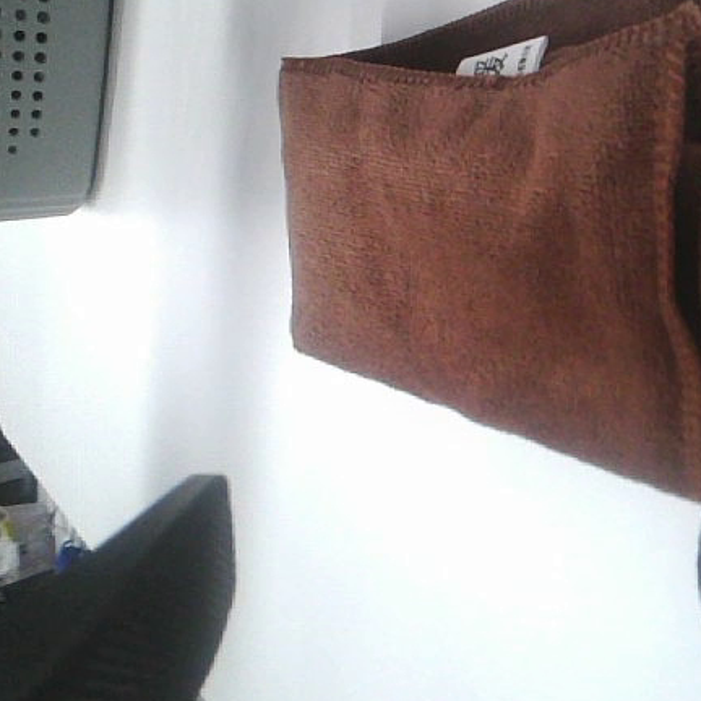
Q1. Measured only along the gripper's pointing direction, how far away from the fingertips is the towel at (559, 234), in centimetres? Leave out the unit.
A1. 6.5

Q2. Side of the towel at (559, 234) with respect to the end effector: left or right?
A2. right

